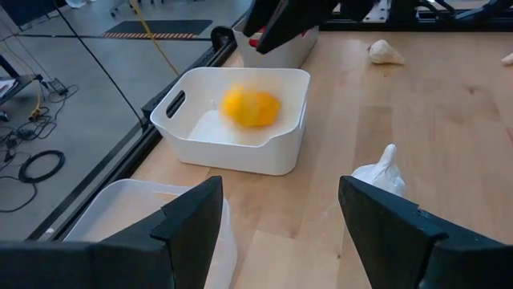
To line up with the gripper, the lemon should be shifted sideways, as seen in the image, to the right.
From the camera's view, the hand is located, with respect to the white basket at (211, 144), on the right.
